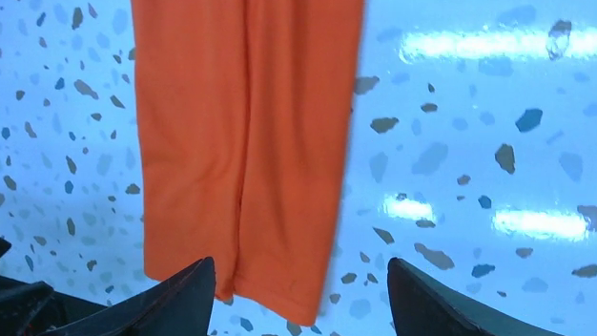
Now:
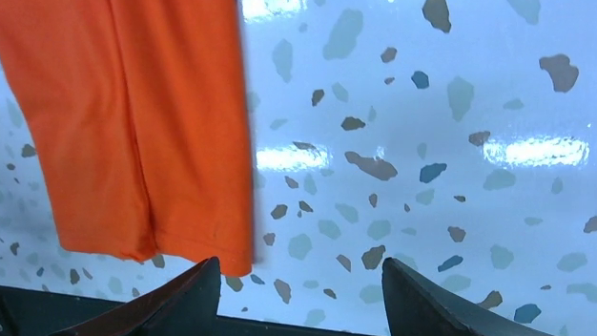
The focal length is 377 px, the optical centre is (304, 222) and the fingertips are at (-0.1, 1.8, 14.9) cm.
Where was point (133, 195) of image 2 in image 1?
[226, 244]
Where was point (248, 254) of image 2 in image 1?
[315, 308]
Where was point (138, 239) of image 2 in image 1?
[224, 281]
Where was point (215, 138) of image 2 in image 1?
[308, 213]
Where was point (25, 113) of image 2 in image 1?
[143, 160]
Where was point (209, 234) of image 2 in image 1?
[285, 287]
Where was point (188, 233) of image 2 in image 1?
[266, 283]
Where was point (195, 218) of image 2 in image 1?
[276, 271]
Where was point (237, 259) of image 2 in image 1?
[306, 312]
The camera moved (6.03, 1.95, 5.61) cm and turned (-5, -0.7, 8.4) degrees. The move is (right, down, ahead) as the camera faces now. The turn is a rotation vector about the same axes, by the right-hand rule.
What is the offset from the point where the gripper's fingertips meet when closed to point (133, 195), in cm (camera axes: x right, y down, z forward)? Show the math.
In image 1: (226, 244)
Lens distortion: small
Without the rotation = (226, 244) rotated by (5, 0.7, -8.4) degrees = (233, 222)
Disparity in x = 233 - 133 = 100 px
Pixels from centre = 233 - 304 = -71 px
Depth = (focal length * move right - pixels from centre * move ahead) / disparity = (377 * 6.03 - (-71) * 5.61) / 100 = (2273.31 - (-398.31)) / 100 = 2671.62 / 100 = 26.7 cm
Right of the camera = (x - centre x) * depth / focal length = (133 - 304) * 26.7 / 377 = -12.1 cm
Down from the camera = (y - centre y) * depth / focal length = (195 - 222) * 26.7 / 377 = -1.9 cm
From the fingertips = (right, down, depth) - fingertips = (-12.1, -1.9, 26.7) - (-0.1, 1.8, 14.9) = (-12.0, -3.7, 11.8) cm
Would closing now pinch that exact spot? no
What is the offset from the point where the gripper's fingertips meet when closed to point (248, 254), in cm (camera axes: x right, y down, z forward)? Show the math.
In image 1: (315, 308)
Lens distortion: small
Without the rotation = (315, 308) rotated by (5, 0.7, -8.4) degrees = (329, 271)
Disparity in x = 329 - 248 = 81 px
Pixels from centre = 329 - 304 = 25 px
Depth = (focal length * move right - pixels from centre * move ahead) / disparity = (377 * 6.03 - 25 * 5.61) / 81 = (2273.31 - 140.25) / 81 = 2133.06 / 81 = 26.3 cm
Right of the camera = (x - centre x) * depth / focal length = (248 - 304) * 26.3 / 377 = -3.9 cm
Down from the camera = (y - centre y) * depth / focal length = (254 - 222) * 26.3 / 377 = 2.2 cm
From the fingertips = (right, down, depth) - fingertips = (-3.9, 2.2, 26.3) - (-0.1, 1.8, 14.9) = (-3.8, 0.4, 11.4) cm
Would closing now pinch that exact spot? no
